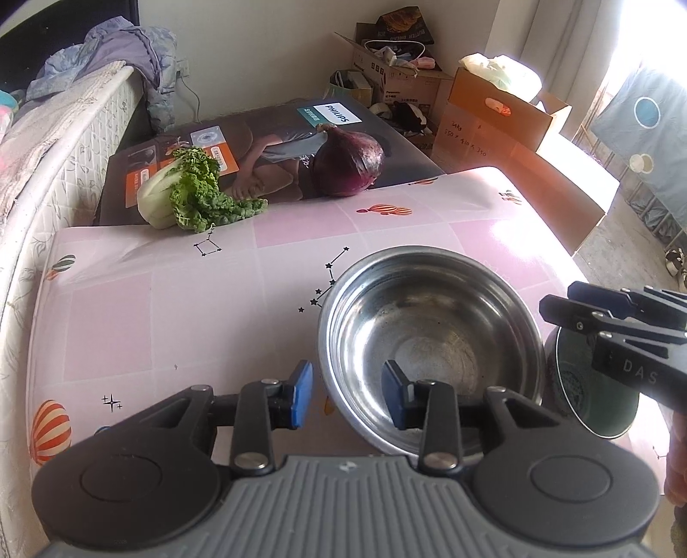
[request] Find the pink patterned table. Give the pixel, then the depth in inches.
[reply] (172, 309), 9.7 inches
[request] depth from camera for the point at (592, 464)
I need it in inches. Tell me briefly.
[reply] It's roughly 1.9 inches from the lens.
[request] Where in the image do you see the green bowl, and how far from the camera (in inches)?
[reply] (592, 399), 8.4 inches
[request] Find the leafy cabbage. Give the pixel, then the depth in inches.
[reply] (193, 193), 12.8 inches
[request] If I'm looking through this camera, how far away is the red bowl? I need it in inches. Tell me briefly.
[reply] I can't answer that: there isn't a red bowl in the photo.
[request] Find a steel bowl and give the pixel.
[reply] (430, 339)
